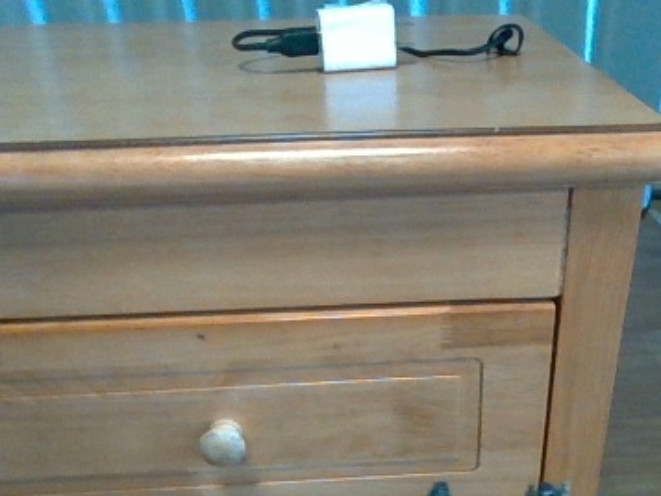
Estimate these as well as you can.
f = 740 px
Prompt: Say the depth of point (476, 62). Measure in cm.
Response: I'd say 50.6cm.

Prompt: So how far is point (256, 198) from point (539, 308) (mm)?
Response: 156mm

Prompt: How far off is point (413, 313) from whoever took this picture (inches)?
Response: 15.1in.

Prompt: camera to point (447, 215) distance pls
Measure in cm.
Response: It's about 36.3cm away.

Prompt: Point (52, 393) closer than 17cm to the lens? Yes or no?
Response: no

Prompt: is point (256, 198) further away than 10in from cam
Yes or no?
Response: yes

